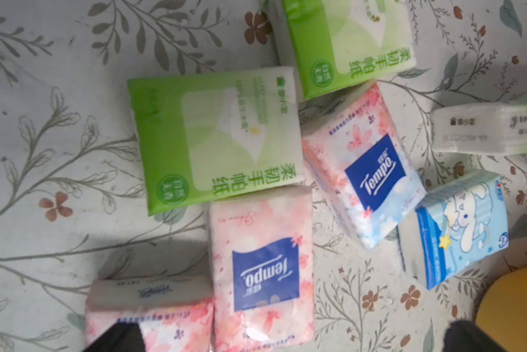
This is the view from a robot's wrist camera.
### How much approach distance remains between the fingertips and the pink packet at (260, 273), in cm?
4.9

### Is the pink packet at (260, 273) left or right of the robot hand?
left

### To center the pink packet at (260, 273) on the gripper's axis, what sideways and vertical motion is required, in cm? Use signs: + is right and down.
[-1.3, 2.6]

